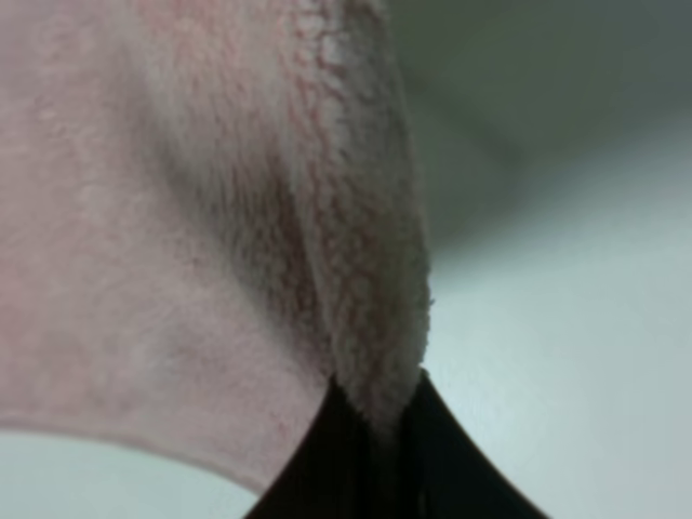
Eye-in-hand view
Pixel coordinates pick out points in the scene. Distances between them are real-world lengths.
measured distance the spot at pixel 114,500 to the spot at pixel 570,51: 21 cm
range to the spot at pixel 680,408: 18 cm
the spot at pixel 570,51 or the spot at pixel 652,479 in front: The spot at pixel 570,51
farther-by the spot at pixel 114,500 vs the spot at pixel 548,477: 4 cm
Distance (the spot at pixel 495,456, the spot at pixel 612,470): 3 cm
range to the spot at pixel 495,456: 20 cm
